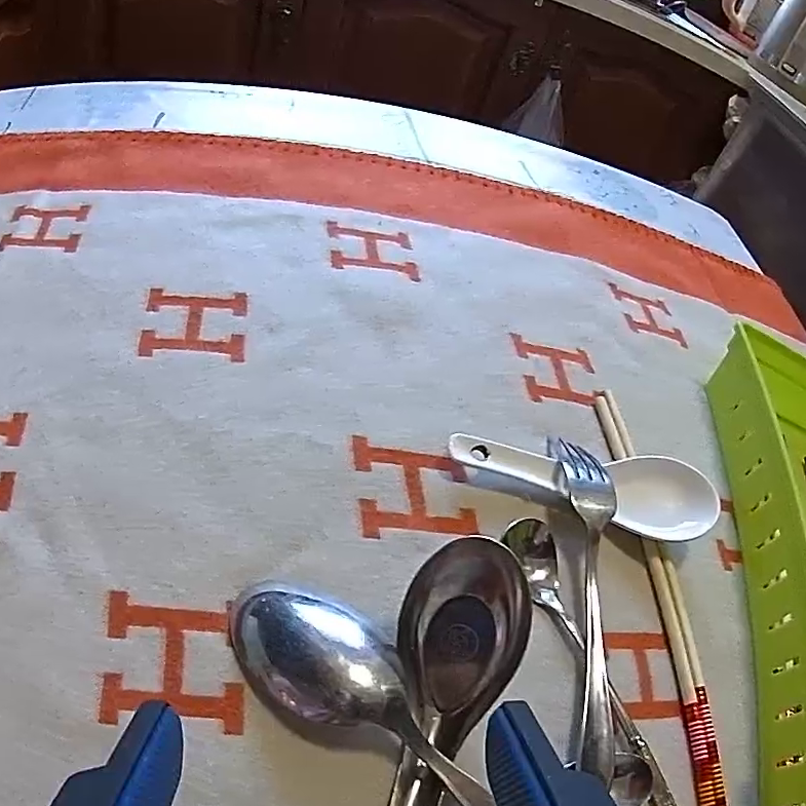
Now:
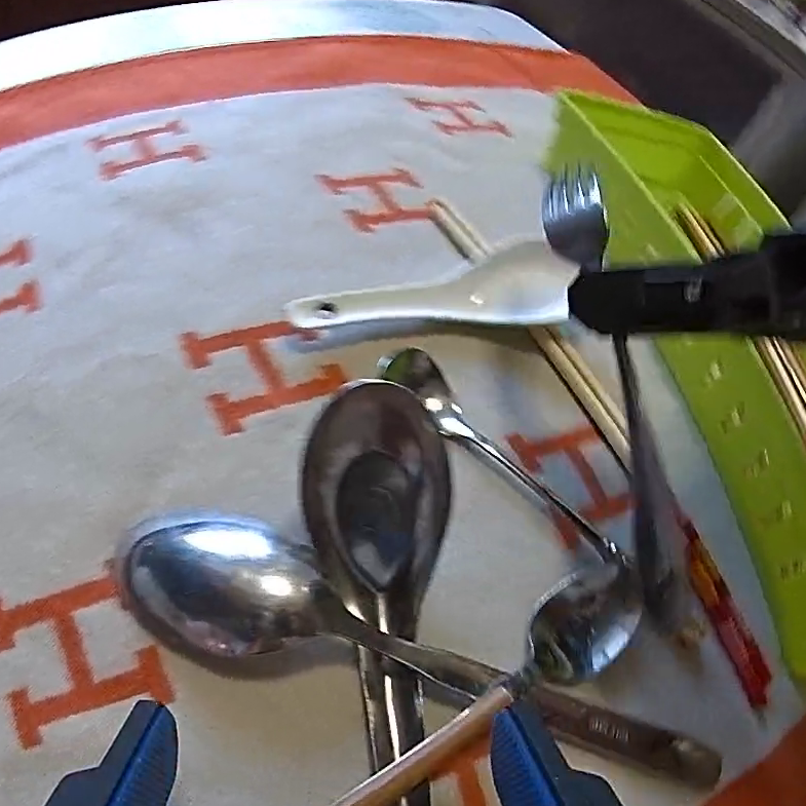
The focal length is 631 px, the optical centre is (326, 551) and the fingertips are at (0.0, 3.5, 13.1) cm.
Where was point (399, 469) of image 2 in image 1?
[488, 618]
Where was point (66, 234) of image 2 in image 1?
[281, 304]
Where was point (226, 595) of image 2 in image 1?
[316, 667]
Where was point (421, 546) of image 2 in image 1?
[484, 686]
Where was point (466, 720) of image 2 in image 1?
out of view
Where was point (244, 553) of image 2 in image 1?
[342, 639]
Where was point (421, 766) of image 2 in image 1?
out of view
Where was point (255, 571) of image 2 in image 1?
[348, 657]
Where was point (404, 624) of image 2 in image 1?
[449, 743]
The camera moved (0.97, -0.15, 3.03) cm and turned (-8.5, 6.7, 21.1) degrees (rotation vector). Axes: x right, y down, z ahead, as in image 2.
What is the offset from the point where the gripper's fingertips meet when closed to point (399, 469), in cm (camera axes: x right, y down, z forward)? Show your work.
Same point in image 1: (488, 618)
Lens distortion: too large to triangulate
Depth ≈ 17.5 cm
Right of the camera = (x - centre x) * depth / focal length = (399 - 326) * 17.5 / 631 = 2.0 cm
Down from the camera = (y - centre y) * depth / focal length = (469 - 551) * 17.5 / 631 = -2.3 cm
Offset = (right, down, depth) - fingertips = (2.0, -2.3, 17.5) - (0.0, 3.5, 13.1) = (2.0, -5.8, 4.4) cm
Between the fingers? no
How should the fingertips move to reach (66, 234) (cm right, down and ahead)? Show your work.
Same point in image 1: (281, 304)
Lens distortion: too large to triangulate
Depth ≈ 22.1 cm
Right of the camera ≈ -10.7 cm
Down from the camera ≈ -13.1 cm
Offset = (right, down, depth) - fingertips = (-10.7, -13.1, 22.1) - (0.0, 3.5, 13.1) = (-10.7, -16.6, 9.0) cm
Between the fingers? no
